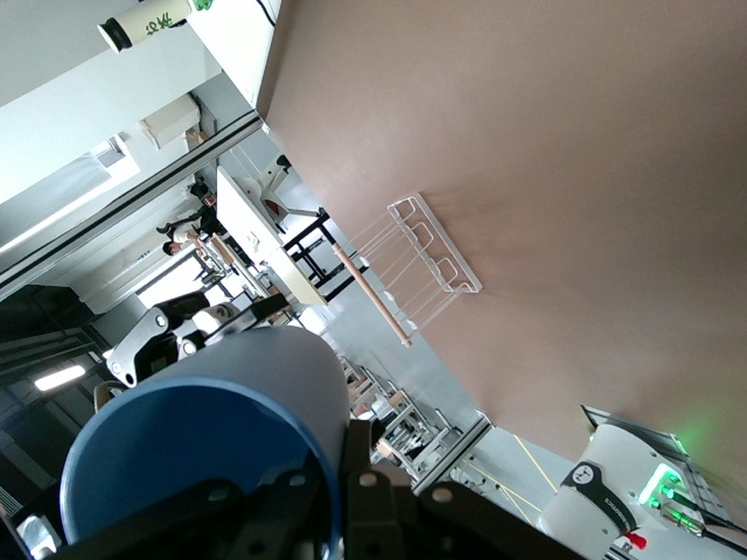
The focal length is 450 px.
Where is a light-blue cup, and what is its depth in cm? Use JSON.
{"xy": [239, 411], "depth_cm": 20.3}
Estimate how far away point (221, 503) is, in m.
0.106
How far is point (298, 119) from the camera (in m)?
1.064
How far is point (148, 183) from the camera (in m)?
1.196
